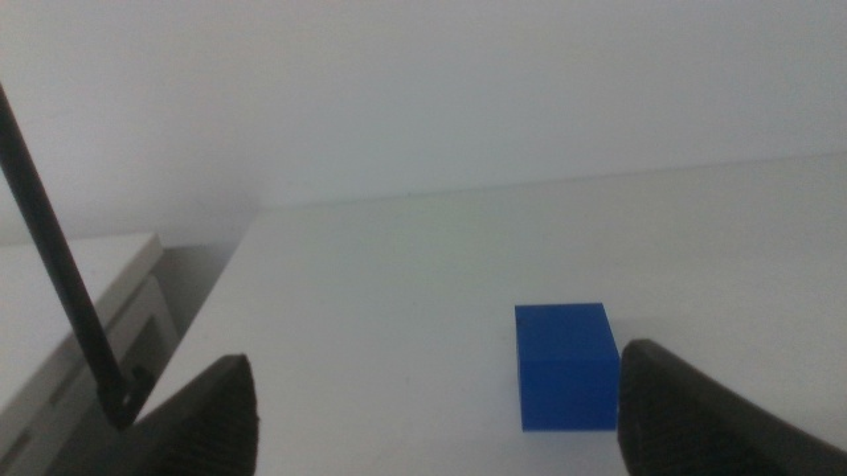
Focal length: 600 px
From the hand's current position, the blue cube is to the right.
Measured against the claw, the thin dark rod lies left.
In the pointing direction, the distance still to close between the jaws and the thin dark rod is 29.2 cm.
